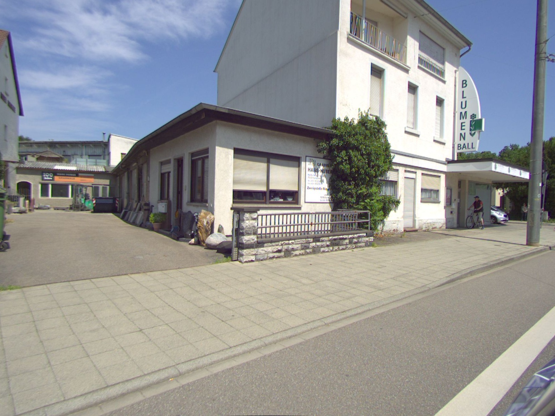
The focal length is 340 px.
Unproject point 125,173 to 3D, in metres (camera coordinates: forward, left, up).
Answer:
(24.00, 10.72, 2.37)

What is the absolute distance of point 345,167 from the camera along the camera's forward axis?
11.8m

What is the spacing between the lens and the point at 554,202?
102 ft

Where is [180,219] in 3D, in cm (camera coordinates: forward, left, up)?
(1068, 303, -34)

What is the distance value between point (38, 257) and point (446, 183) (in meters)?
18.3

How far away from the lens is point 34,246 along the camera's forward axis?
26.6ft

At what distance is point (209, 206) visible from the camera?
9.41 metres

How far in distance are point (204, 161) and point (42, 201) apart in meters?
26.7

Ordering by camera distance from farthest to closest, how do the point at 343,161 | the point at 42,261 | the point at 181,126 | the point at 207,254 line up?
the point at 343,161 > the point at 181,126 > the point at 207,254 > the point at 42,261

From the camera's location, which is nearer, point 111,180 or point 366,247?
point 366,247

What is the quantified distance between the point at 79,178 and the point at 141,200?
1751cm

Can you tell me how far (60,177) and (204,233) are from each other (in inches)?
1088

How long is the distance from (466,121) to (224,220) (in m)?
15.7

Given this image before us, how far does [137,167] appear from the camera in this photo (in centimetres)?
1864

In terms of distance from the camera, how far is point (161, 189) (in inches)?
542

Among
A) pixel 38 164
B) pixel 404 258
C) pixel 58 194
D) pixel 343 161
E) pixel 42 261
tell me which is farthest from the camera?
pixel 58 194

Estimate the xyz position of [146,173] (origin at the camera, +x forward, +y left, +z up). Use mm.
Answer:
(15560, 5975, 1533)

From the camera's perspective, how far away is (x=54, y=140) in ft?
127

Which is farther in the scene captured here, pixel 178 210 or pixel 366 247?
pixel 178 210

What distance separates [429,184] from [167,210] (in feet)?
41.9

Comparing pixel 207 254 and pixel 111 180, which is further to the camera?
pixel 111 180

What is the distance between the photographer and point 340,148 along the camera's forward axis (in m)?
12.0

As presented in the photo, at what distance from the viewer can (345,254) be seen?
8901 mm
